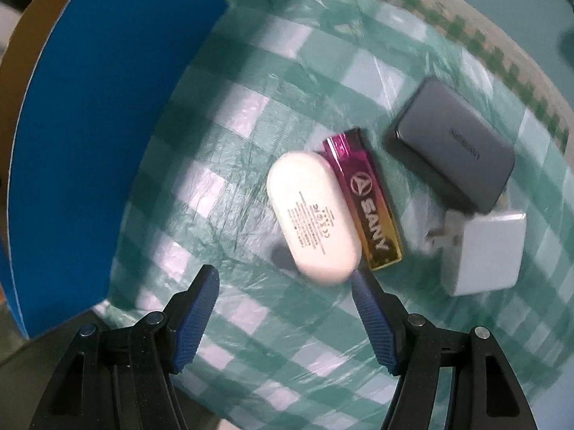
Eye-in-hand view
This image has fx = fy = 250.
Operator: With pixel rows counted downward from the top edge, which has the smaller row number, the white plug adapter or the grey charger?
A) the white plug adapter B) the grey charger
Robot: B
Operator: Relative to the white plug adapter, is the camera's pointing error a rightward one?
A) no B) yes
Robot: A
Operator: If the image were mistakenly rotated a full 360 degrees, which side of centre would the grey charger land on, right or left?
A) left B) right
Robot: B
